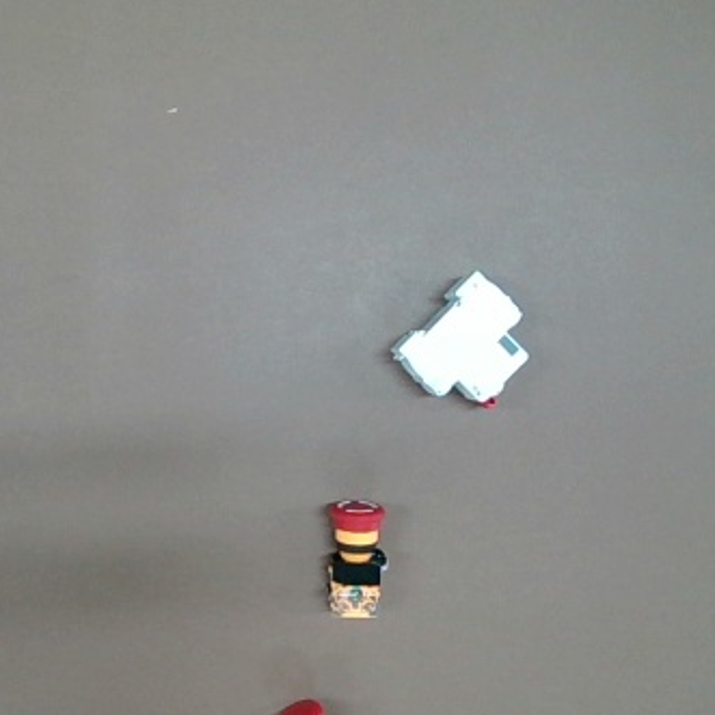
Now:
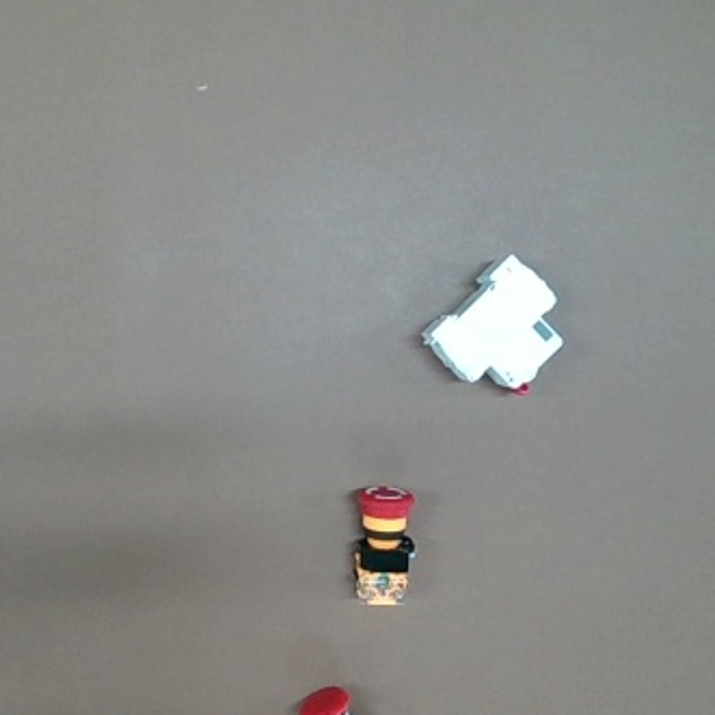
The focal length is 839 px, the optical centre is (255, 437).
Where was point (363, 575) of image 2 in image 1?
[336, 588]
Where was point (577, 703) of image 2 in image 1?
[550, 712]
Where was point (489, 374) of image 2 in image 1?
[457, 389]
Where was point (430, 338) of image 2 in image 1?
[399, 353]
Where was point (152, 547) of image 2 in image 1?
[127, 562]
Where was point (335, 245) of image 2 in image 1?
[305, 263]
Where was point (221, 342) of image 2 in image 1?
[193, 359]
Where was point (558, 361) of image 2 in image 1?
[524, 375]
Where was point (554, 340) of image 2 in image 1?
[519, 354]
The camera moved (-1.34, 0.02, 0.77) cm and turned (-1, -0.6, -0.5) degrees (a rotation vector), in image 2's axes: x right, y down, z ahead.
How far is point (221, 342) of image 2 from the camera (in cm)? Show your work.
In image 1: (193, 359)
Lens distortion: small
With the camera's turn undone = (193, 359) rotated by (1, 0.6, 0.5) degrees = (202, 344)
Disparity in x = 202 - 221 = -19 px
Pixels from centre = 202 - 255 = -53 px
Depth = (focal length × move right - pixels from centre × move ahead) / disparity = (839 × (-1.34) - (-53) × 0.77) / (-19) = (-1124.26 - (-40.81)) / (-19) = -1083.45 / (-19) = 57.0 cm
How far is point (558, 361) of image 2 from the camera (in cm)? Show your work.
In image 1: (524, 375)
Lens distortion: small
With the camera's turn undone = (524, 375) rotated by (1, 0.6, 0.5) degrees = (535, 362)
Disparity in x = 535 - 558 = -23 px
Pixels from centre = 535 - 255 = 280 px
Depth = (focal length × move right - pixels from centre × move ahead) / disparity = (839 × (-1.34) - 280 × 0.77) / (-23) = (-1124.26 - 215.6) / (-23) = -1339.86 / (-23) = 58.3 cm
